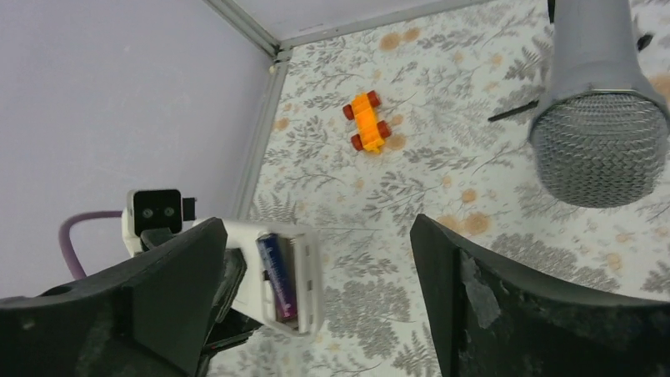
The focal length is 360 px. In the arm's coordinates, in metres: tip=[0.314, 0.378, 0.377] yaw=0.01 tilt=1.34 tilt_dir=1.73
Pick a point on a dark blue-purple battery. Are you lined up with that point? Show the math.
Dark blue-purple battery: pixel (277, 278)
Where the gripper would land if lowered vertically: (488, 301)
Error right in the picture ≈ -0.039 m
Error up in the picture ≈ -0.016 m (as if seen from straight overhead; perspective puts the point's pixel above the landing spot)
Picture right, in the arm's axes = (cos(yaw), sin(yaw)) = (cos(0.01), sin(0.01)) = (1.000, 0.010)
Picture up, in the arm's axes = (-sin(yaw), cos(yaw)) = (-0.010, 1.000)
Move = error right * picture right + error up * picture up = -0.039 * (1.000, 0.010) + (-0.016) * (-0.010, 1.000) = (-0.039, -0.016) m
Goal = tip + move = (0.314, 0.378) + (-0.039, -0.016) = (0.275, 0.362) m
Length of the move = sqrt((-0.039)^2 + (-0.016)^2) = 0.042 m
Lined up (within 0.02 m)? 0.042 >= 0.02, so no
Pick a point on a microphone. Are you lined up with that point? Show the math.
Microphone: pixel (601, 135)
Where the gripper would land if lowered vertically: (488, 301)
Error right in the picture ≈ 0.104 m
Error up in the picture ≈ 0.026 m
Picture right, in the arm's axes = (cos(yaw), sin(yaw)) = (cos(0.01), sin(0.01)) = (1.000, 0.010)
Picture up, in the arm's axes = (-sin(yaw), cos(yaw)) = (-0.010, 1.000)
Move = error right * picture right + error up * picture up = 0.104 * (1.000, 0.010) + 0.026 * (-0.010, 1.000) = (0.104, 0.027) m
Goal = tip + move = (0.314, 0.378) + (0.104, 0.027) = (0.418, 0.405) m
Length of the move = sqrt(0.104^2 + 0.027^2) = 0.107 m
Lined up (within 0.02 m)? 0.107 >= 0.02, so no
